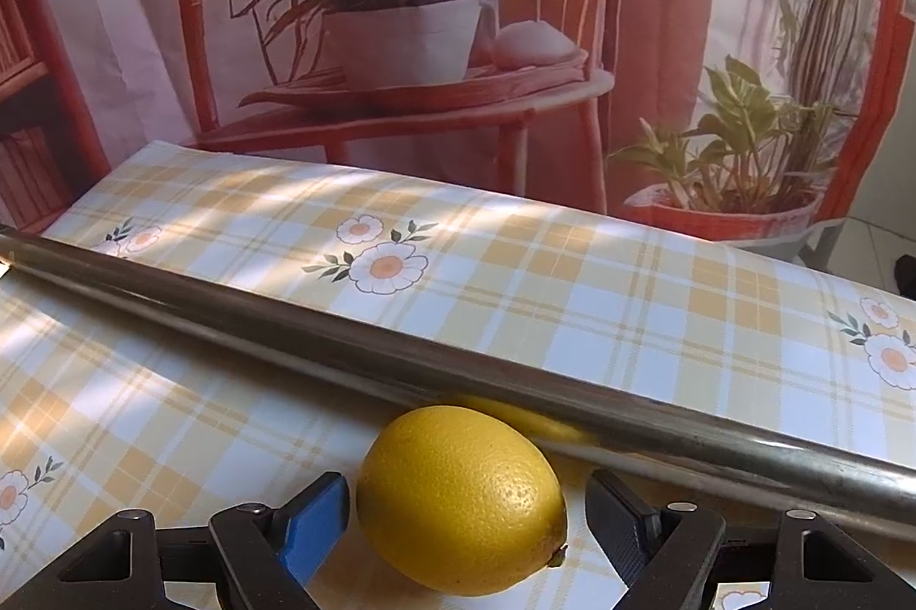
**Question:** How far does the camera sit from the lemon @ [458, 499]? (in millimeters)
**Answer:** Approximately 140 millimeters.

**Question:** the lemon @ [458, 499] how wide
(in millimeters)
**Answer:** Roughly 56 millimeters.

